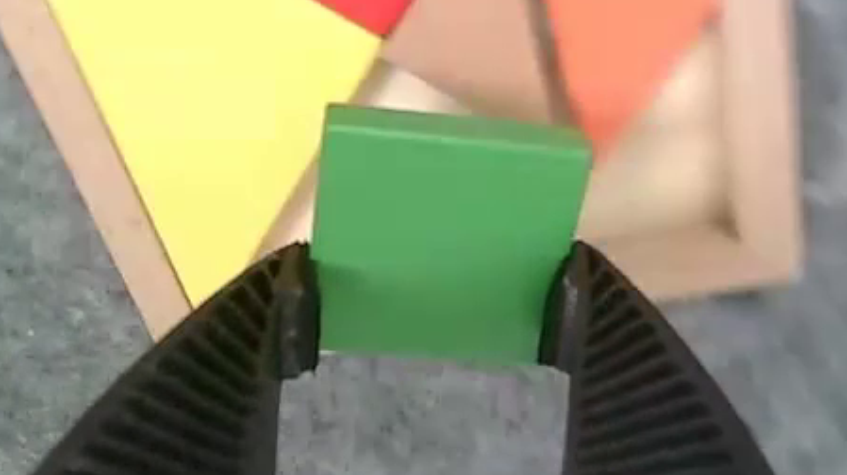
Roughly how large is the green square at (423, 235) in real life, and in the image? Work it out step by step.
True size ~ 3.7 cm
Edge pixels: (315, 226), (569, 248)
Apparent size = sqrt((569 - 315)**2 + (248 - 226)**2) = 255 px
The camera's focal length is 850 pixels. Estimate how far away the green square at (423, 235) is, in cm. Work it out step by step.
Depth = focal length * true size / apparent size = 850 * 3.7 / 255 = 12.3 cm
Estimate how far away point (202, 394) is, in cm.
9.5
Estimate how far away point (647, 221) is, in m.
0.16
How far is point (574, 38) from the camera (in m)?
0.13
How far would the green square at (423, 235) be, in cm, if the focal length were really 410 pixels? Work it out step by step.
Depth = focal length * true size / apparent size = 410 * 3.7 / 255 = 5.9 cm
